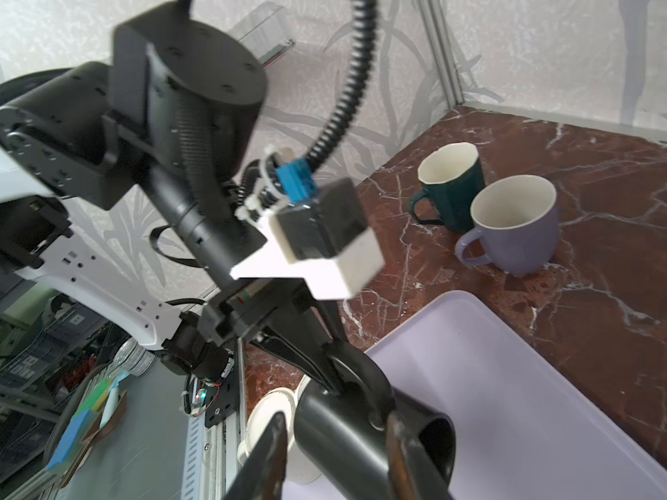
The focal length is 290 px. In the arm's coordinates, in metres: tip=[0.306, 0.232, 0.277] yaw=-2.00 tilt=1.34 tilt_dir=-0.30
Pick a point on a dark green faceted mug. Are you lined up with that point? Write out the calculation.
Dark green faceted mug: at (447, 195)
Spot straight below the gripper: below the image
Gap right in the image ≈ 0.082 m
Gap up in the image ≈ 0.322 m
Image right, in the arm's axes = (cos(yaw), sin(yaw)) = (cos(-2.00), sin(-2.00)) = (-0.416, -0.909)
Image up, in the arm's axes = (-sin(yaw), cos(yaw)) = (0.909, -0.416)
Move = gap right × image right + gap up × image up = 0.082 × (-0.416, -0.909) + 0.322 × (0.909, -0.416) = (0.259, -0.208) m
New position = tip + move = (0.306, 0.232) + (0.259, -0.208) = (0.565, 0.024) m
Distance to move = √(0.259² + (-0.208)²) = 0.332 m
Lined up (within 0.02 m)? 0.332 ≥ 0.02, so no
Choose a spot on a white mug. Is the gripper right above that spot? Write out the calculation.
White mug: at (281, 398)
Spot straight below the gripper: below the image
Gap right in the image ≈ -0.182 m
Gap up in the image ≈ 0.120 m
Image right, in the arm's axes = (cos(yaw), sin(yaw)) = (cos(-2.00), sin(-2.00)) = (-0.416, -0.909)
Image up, in the arm's axes = (-sin(yaw), cos(yaw)) = (0.909, -0.416)
Move = gap right × image right + gap up × image up = -0.182 × (-0.416, -0.909) + 0.120 × (0.909, -0.416) = (0.185, 0.116) m
New position = tip + move = (0.306, 0.232) + (0.185, 0.116) = (0.491, 0.348) m
Distance to move = √(0.185² + 0.116²) = 0.218 m
Lined up (within 0.02 m)? 0.218 ≥ 0.02, so no
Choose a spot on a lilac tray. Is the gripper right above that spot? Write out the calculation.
Lilac tray: at (547, 457)
Spot straight below the gripper: below the image
Gap right in the image ≈ 0.067 m
Gap up in the image ≈ 0.047 m
Image right, in the arm's axes = (cos(yaw), sin(yaw)) = (cos(-2.00), sin(-2.00)) = (-0.416, -0.909)
Image up, in the arm's axes = (-sin(yaw), cos(yaw)) = (0.909, -0.416)
Move = gap right × image right + gap up × image up = 0.067 × (-0.416, -0.909) + 0.047 × (0.909, -0.416) = (0.015, -0.080) m
New position = tip + move = (0.306, 0.232) + (0.015, -0.080) = (0.321, 0.152) m
Distance to move = √(0.015² + (-0.080)²) = 0.081 m
Lined up (within 0.02 m)? 0.081 ≥ 0.02, so no
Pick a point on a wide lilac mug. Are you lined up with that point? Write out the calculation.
Wide lilac mug: at (512, 209)
Spot straight below the gripper: below the image
Gap right in the image ≈ 0.150 m
Gap up in the image ≈ 0.296 m
Image right, in the arm's axes = (cos(yaw), sin(yaw)) = (cos(-2.00), sin(-2.00)) = (-0.416, -0.909)
Image up, in the arm's axes = (-sin(yaw), cos(yaw)) = (0.909, -0.416)
Move = gap right × image right + gap up × image up = 0.150 × (-0.416, -0.909) + 0.296 × (0.909, -0.416) = (0.207, -0.259) m
New position = tip + move = (0.306, 0.232) + (0.207, -0.259) = (0.513, -0.027) m
Distance to move = √(0.207² + (-0.259)²) = 0.332 m
Lined up (within 0.02 m)? 0.332 ≥ 0.02, so no
